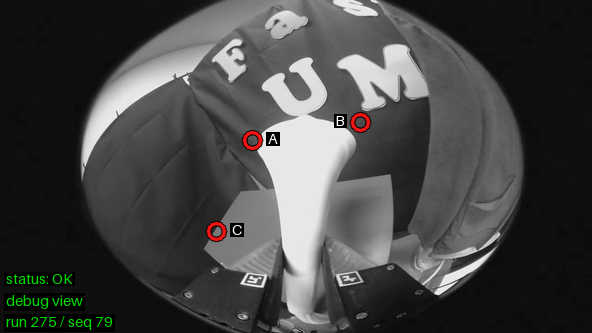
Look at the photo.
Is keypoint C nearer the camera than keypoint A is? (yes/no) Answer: yes
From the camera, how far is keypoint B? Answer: I'd estimate 60.1 cm.
